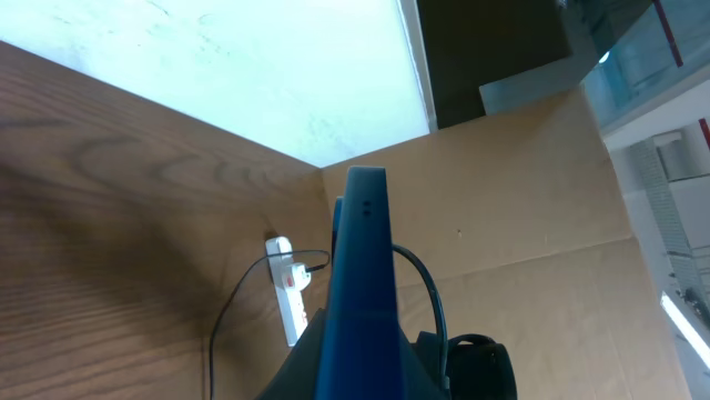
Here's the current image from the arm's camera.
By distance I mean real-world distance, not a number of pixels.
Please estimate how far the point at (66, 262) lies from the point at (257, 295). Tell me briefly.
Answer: 32.8 centimeters or so.
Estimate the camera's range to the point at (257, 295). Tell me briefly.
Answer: That's 63.0 centimeters.
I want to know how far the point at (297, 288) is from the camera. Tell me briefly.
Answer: Approximately 67.3 centimeters.
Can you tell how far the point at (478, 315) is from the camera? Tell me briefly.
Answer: Roughly 97.0 centimeters from the viewpoint.
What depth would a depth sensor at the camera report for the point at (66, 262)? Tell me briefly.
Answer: Maybe 33.7 centimeters.
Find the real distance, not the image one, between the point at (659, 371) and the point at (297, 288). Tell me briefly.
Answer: Just about 87.4 centimeters.
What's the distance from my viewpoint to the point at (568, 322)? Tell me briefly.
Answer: I'd say 90.4 centimeters.
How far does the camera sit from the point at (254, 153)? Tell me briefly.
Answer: Estimated at 76.1 centimeters.
